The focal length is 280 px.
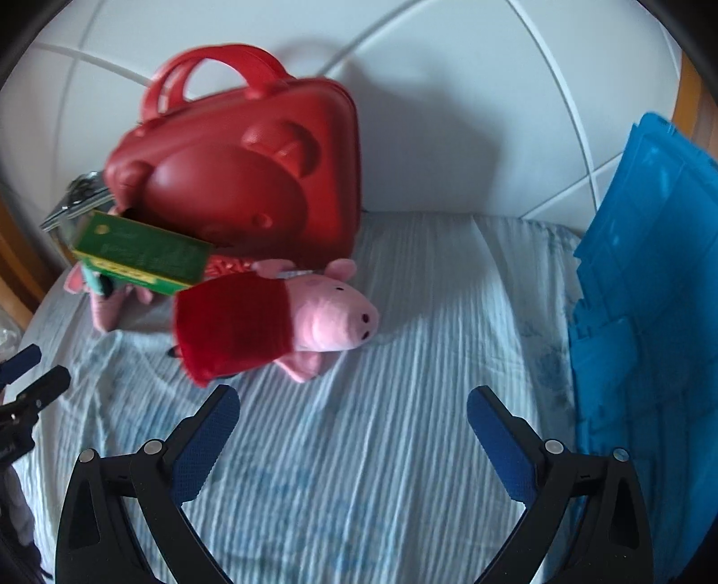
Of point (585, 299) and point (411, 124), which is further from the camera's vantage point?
point (411, 124)

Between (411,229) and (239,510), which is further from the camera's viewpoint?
(411,229)

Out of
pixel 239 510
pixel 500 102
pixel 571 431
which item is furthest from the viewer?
pixel 500 102

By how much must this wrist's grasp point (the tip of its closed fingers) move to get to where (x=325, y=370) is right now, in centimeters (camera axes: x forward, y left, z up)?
(13.3, 2.9, -2.5)

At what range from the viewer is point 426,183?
411 mm

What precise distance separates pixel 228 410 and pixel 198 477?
0.103 ft

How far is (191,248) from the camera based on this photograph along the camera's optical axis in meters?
0.24

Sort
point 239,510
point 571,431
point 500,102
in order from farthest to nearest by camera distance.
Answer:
point 500,102 → point 571,431 → point 239,510

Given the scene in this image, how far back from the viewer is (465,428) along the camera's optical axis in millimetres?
225

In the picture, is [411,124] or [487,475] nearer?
[487,475]

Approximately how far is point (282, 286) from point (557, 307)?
340mm

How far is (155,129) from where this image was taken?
0.17 metres

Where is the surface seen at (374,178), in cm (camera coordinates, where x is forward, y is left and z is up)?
(40.4, -3.3, 20.4)

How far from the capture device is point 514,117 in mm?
300

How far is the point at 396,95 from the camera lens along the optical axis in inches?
11.57

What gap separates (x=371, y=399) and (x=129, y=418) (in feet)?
0.91

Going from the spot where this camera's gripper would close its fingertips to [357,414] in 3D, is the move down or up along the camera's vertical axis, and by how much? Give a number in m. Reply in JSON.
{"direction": "down", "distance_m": 0.060}

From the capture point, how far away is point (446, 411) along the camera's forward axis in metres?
0.23

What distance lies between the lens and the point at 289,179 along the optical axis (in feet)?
0.78

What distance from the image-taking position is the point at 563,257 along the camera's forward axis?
1.172ft

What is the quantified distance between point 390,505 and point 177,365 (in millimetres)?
262

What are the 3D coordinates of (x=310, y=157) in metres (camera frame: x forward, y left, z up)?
(0.225, 0.040, 0.137)

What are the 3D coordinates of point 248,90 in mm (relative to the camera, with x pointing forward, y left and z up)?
(170, 90, 185)

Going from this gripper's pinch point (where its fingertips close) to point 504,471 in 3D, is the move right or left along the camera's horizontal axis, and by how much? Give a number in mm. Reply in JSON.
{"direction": "right", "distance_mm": 48}

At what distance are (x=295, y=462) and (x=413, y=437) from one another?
0.348 ft

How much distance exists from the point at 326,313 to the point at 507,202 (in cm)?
42.2

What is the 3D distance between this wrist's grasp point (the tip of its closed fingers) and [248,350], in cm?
12.9
